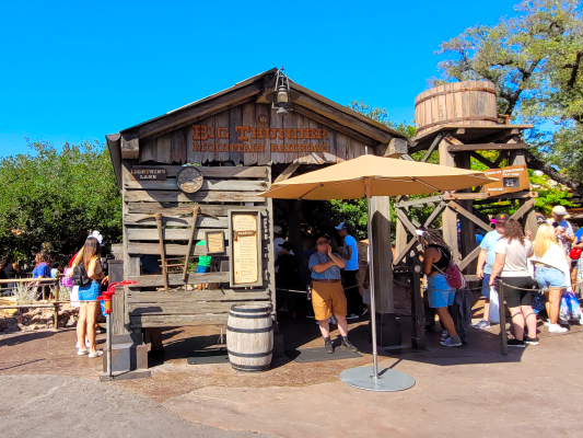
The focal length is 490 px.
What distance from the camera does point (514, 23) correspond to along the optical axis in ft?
69.1

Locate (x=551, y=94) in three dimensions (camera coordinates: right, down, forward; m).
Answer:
(9.26, -4.50, 19.19)

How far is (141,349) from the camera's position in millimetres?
5767

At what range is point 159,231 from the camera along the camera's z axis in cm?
617

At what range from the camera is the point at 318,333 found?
8151mm

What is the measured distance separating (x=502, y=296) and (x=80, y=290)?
5.58 metres

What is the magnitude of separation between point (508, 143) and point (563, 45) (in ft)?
34.8

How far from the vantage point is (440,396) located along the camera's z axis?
5116 mm

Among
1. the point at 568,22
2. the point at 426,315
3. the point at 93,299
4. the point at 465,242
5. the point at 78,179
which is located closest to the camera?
the point at 93,299

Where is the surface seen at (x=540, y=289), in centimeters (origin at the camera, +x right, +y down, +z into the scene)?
(336, 97, 725)

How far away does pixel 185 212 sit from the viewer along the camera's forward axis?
249 inches

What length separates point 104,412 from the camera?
14.5 ft

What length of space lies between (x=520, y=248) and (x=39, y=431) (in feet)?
20.6

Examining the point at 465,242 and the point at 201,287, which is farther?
the point at 465,242

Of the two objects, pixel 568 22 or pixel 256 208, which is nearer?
pixel 256 208

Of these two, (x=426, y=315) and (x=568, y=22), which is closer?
(x=426, y=315)

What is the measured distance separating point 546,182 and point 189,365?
26.4 metres

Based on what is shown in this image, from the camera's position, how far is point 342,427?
4.28m

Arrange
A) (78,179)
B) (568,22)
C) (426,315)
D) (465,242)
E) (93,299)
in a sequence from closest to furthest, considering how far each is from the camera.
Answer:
(93,299) < (426,315) < (465,242) < (78,179) < (568,22)

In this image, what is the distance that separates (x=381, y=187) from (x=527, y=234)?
5.47 metres

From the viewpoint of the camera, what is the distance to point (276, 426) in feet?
13.9

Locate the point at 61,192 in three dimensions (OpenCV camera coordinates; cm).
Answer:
(-770, -90, 1538)

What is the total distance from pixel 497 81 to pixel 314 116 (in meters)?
17.3
